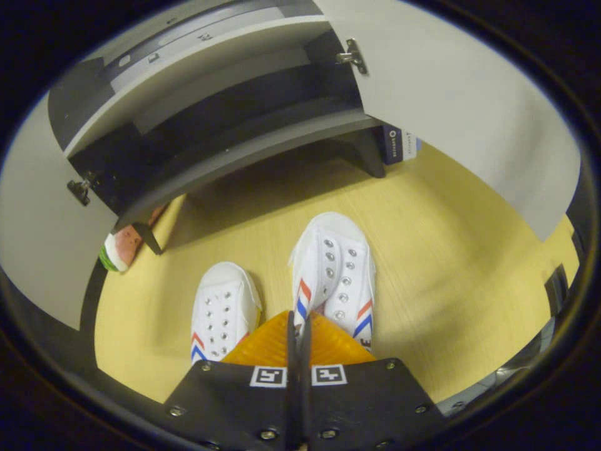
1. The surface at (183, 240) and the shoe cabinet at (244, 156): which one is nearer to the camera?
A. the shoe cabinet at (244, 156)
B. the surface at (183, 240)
A
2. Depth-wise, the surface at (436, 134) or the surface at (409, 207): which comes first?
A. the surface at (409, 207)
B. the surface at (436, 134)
B
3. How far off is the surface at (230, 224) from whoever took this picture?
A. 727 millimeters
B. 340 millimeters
B
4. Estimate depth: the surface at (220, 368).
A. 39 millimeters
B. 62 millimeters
B
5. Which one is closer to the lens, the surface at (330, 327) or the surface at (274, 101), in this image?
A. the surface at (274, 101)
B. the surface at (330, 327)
B
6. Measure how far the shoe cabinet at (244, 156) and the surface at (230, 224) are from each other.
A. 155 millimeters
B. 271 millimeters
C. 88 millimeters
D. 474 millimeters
A
